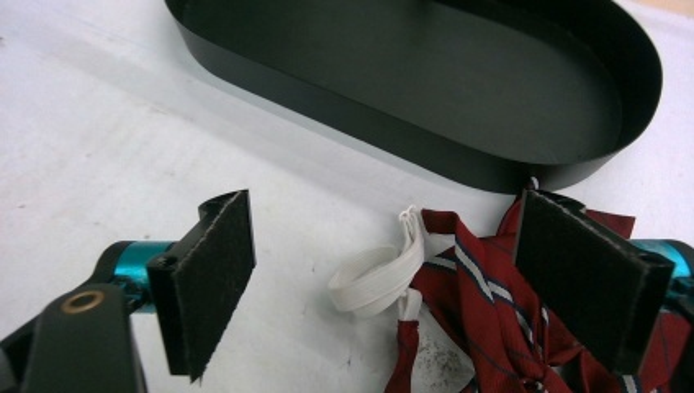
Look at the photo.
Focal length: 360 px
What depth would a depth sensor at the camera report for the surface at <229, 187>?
Roughly 18.2 centimetres.
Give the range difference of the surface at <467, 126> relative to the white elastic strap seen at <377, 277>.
Roughly 6.8 centimetres.
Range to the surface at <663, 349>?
Roughly 14.4 centimetres.
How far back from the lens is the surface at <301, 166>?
Roughly 18.9 centimetres.
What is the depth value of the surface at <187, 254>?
Roughly 6.6 centimetres.
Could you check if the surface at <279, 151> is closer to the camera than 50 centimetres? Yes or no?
Yes.
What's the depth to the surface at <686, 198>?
Roughly 18.3 centimetres.
